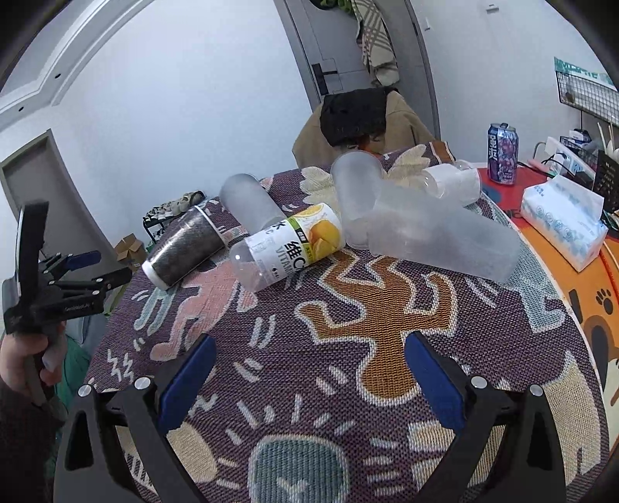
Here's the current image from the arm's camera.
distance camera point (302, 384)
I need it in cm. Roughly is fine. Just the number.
19
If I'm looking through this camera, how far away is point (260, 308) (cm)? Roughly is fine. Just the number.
27
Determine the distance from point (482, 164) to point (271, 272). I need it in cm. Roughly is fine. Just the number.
51
